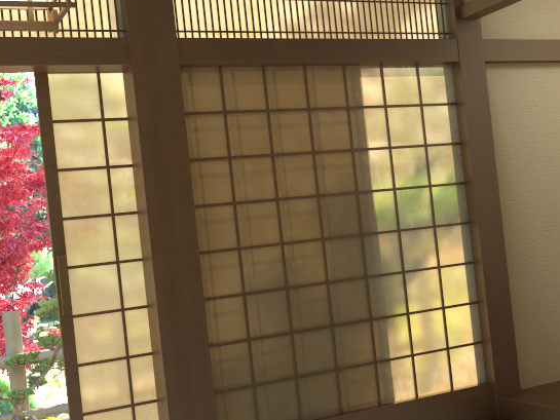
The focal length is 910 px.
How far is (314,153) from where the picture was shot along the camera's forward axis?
5220 millimetres

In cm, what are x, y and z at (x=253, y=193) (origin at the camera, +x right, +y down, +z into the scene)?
(-14, -9, 506)

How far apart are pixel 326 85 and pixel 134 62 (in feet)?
3.76

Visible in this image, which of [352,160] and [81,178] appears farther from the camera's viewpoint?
[352,160]

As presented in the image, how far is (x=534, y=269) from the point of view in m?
5.78

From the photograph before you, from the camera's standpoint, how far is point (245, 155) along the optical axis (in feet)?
16.6

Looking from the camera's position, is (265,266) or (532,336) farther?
(532,336)

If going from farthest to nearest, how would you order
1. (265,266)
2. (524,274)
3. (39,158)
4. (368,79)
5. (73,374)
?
(39,158) > (524,274) > (368,79) > (265,266) > (73,374)

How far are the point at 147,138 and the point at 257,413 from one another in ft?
5.22

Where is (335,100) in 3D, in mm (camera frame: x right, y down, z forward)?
(325, -640, 5304)

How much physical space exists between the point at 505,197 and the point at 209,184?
1968mm

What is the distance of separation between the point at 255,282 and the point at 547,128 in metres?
2.29

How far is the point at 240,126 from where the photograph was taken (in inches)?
199

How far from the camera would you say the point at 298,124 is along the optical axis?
5.20 metres

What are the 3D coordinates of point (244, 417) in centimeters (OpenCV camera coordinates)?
(-19, 112, 495)

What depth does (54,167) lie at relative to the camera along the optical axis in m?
4.75

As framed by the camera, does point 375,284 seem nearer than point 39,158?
Yes

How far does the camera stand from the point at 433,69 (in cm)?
559

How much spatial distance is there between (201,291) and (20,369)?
2884 millimetres

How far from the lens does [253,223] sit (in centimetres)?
505

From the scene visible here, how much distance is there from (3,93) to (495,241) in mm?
3600

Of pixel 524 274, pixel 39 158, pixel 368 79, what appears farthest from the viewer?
pixel 39 158

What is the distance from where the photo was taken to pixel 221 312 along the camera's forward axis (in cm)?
494
